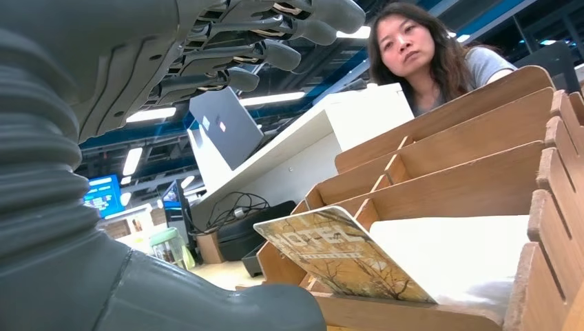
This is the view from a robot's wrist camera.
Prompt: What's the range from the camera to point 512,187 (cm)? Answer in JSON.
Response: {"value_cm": 12.6}

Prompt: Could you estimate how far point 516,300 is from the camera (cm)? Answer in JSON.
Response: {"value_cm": 7.4}

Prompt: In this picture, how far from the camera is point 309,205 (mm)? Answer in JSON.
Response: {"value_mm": 267}

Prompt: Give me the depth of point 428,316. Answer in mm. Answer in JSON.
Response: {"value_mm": 90}

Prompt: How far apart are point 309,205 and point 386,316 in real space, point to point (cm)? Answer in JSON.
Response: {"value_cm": 16.4}

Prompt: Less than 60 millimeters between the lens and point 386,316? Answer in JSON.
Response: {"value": false}

